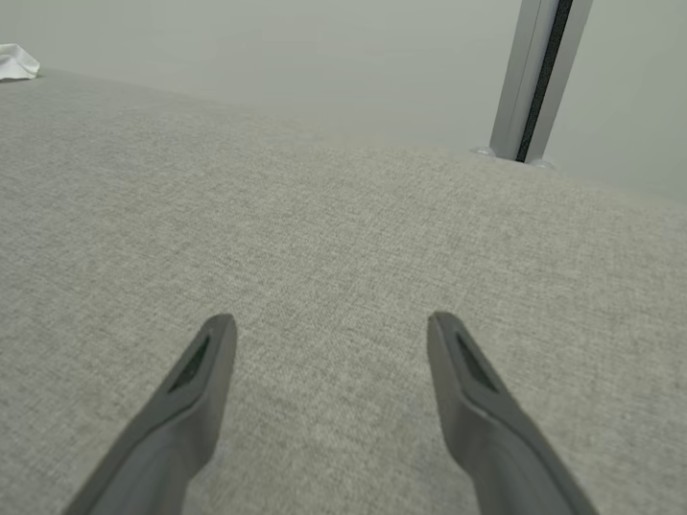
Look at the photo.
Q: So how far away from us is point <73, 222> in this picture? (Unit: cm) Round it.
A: ~19cm.
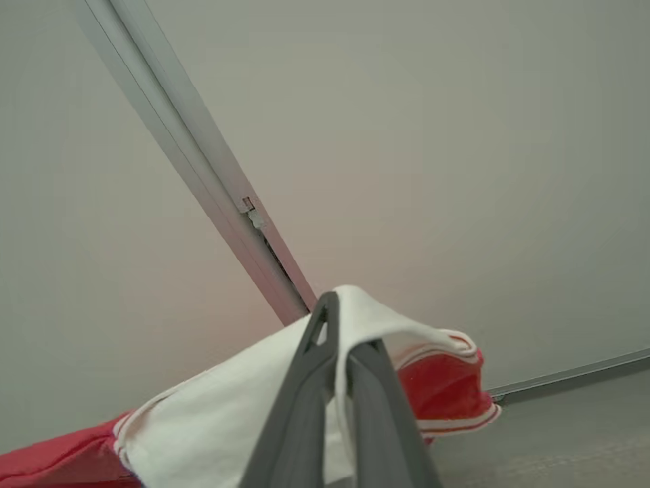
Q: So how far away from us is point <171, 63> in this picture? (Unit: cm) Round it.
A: ~39cm.
